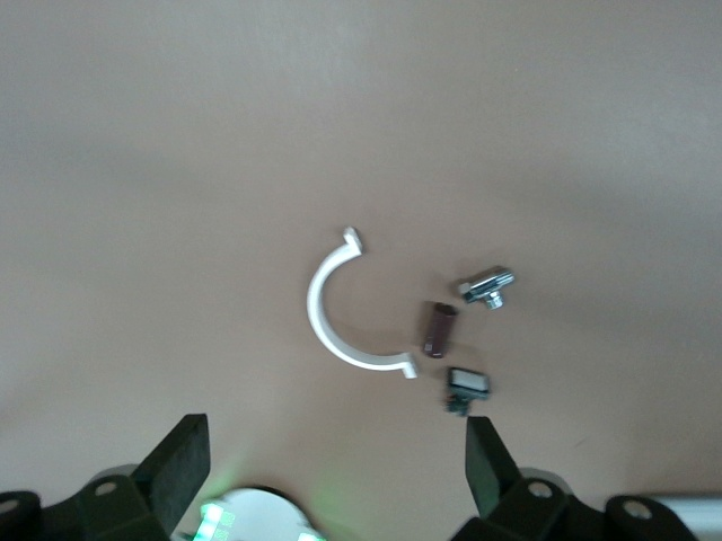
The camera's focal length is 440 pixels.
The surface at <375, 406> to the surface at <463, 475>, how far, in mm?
About 165 millimetres.
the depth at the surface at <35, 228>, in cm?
It's roughly 55.9 centimetres from the lens.
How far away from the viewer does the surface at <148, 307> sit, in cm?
Approximately 58.1 centimetres.
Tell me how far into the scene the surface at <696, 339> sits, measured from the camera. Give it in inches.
It's about 19.6 inches away.
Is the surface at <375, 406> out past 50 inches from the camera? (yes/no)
No.
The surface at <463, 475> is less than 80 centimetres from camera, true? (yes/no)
Yes.
